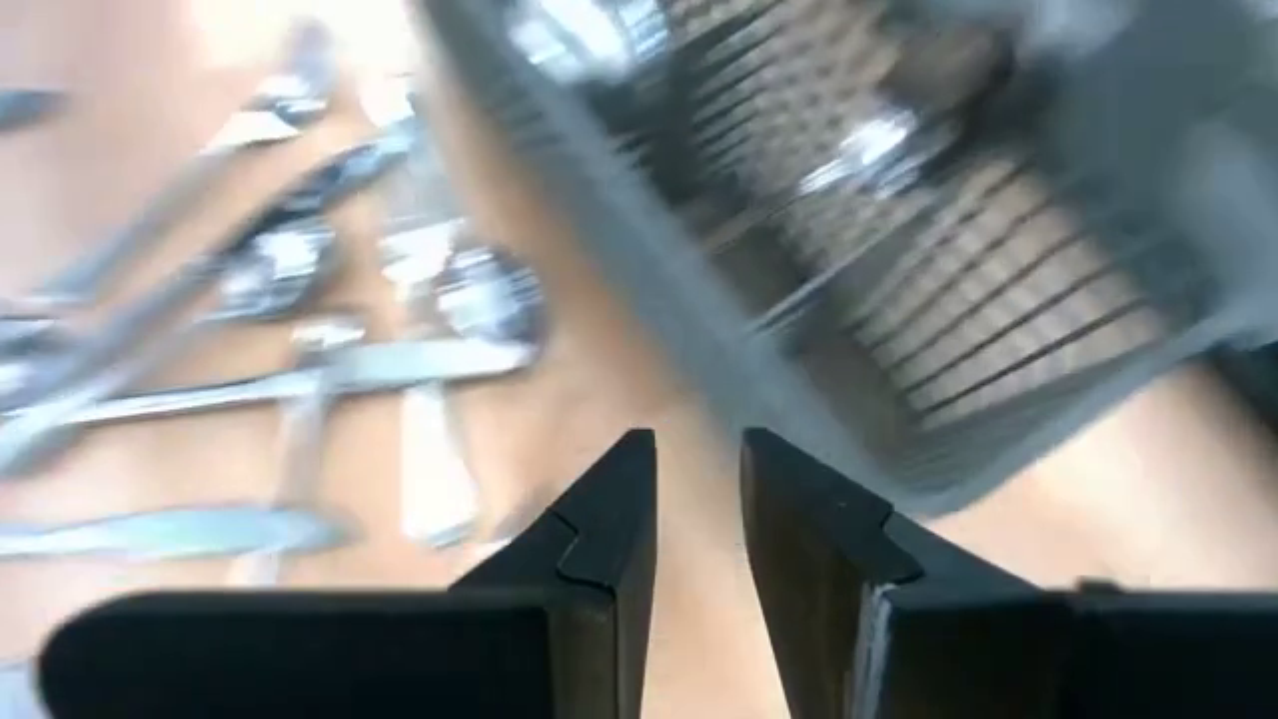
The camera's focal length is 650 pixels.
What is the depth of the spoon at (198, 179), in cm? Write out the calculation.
Physical size ≈ 19.0 cm
Endpoints: (72, 306), (331, 48)
Size in pixels = √((331 - 72)² + (306 - 48)²) = 366 px
Distance = focal length · physical size / size in pixels = 650 · 19.0 / 366 = 33.7 cm
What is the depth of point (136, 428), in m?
0.30
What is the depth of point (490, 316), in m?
0.31
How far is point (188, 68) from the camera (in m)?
0.36
